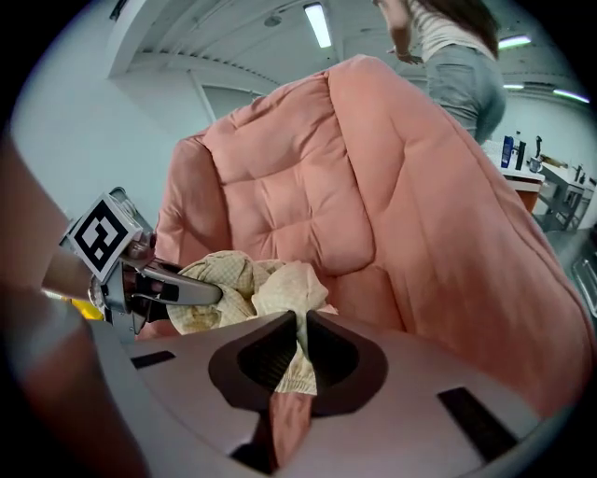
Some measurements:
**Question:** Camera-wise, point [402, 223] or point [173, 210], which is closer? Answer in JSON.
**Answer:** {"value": "point [402, 223]"}

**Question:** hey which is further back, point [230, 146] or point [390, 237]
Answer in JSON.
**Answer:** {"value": "point [230, 146]"}

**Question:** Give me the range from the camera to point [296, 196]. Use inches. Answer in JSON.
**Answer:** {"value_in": 13.0}

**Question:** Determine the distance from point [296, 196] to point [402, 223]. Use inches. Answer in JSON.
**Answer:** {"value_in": 9.2}

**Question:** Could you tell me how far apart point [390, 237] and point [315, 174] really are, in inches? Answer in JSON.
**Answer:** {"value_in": 8.2}

